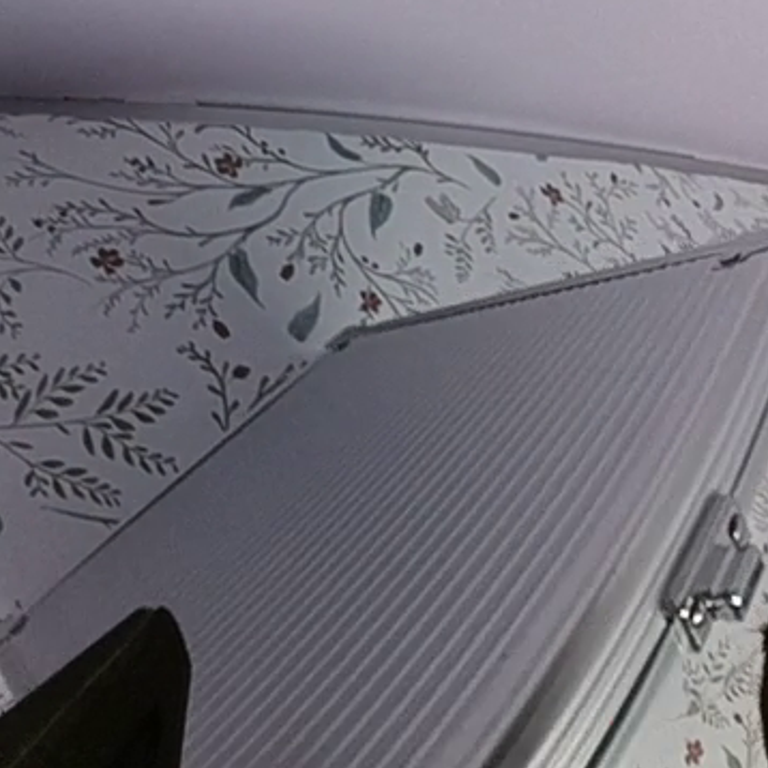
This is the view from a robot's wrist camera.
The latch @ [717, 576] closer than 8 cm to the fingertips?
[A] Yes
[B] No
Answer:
A
